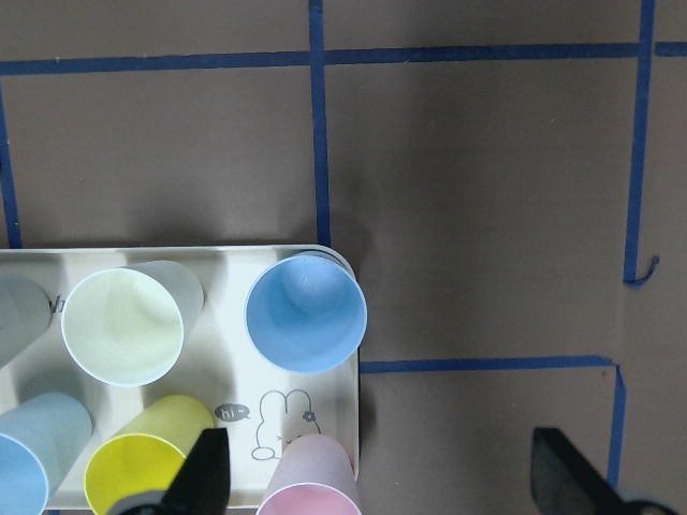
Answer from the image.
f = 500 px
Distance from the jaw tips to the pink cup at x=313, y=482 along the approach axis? 0.158 meters
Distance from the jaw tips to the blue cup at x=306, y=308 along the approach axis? 0.230 meters
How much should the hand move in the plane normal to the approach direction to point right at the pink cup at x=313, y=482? Left 0.035 meters / down 0.109 meters
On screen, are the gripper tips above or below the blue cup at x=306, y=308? Below
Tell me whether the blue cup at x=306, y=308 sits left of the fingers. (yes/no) Yes
